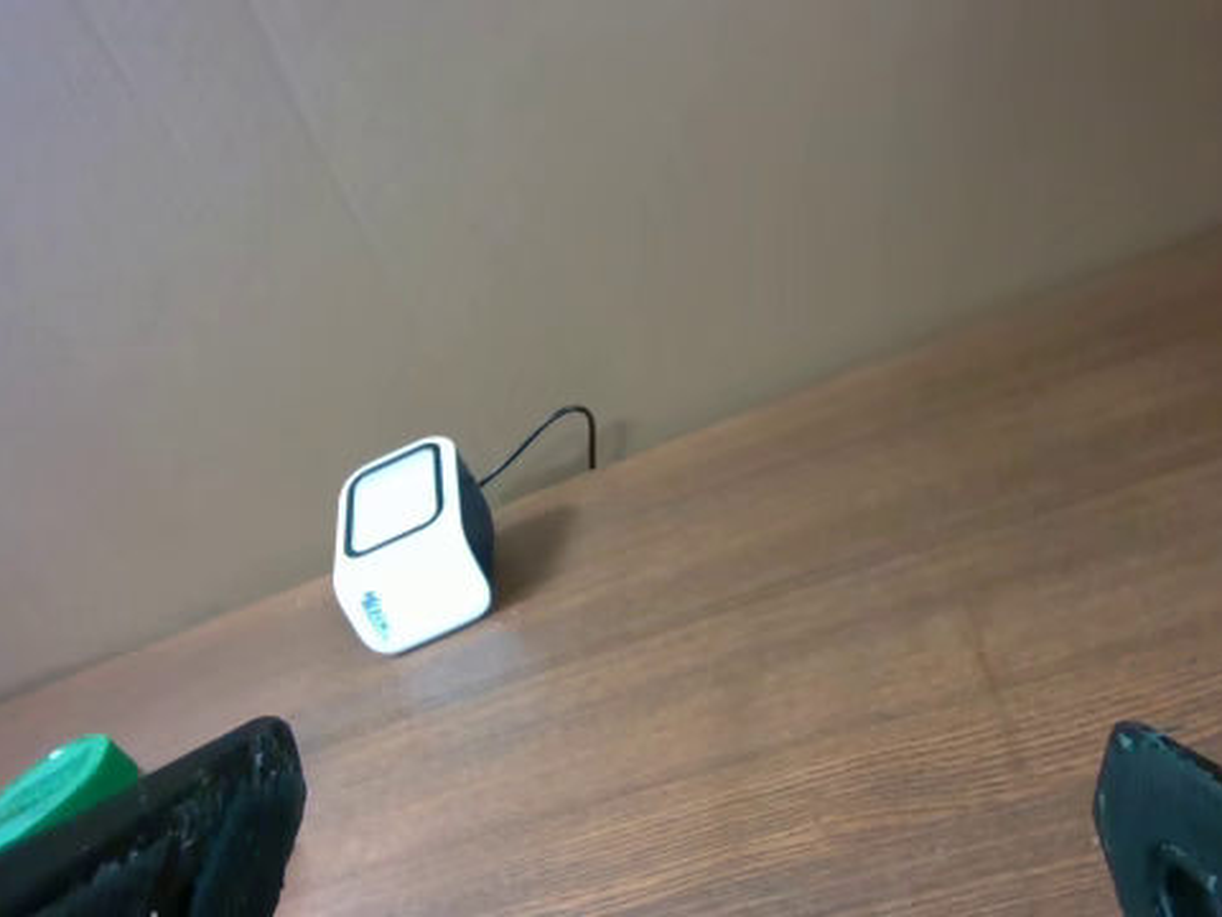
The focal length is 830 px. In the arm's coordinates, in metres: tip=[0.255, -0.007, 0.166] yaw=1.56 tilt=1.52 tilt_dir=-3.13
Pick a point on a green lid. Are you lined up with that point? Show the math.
Green lid: pixel (87, 767)
Spot straight below the gripper: below the image
Offset right in the image: about -0.347 m
Offset up in the image: about 0.195 m
Image right, in the arm's axes = (cos(yaw), sin(yaw)) = (cos(1.56), sin(1.56)) = (0.011, 1.000)
Image up, in the arm's axes = (-sin(yaw), cos(yaw)) = (-1.000, 0.011)
Move = offset right * image right + offset up * image up = -0.347 * (0.011, 1.000) + 0.195 * (-1.000, 0.011) = (-0.199, -0.345) m
New position = tip + move = (0.255, -0.007) + (-0.199, -0.345) = (0.056, -0.352) m
Distance to move = sqrt((-0.199)^2 + (-0.345)^2) = 0.398 m
Lined up (within 0.02 m)? 0.398 >= 0.02, so no
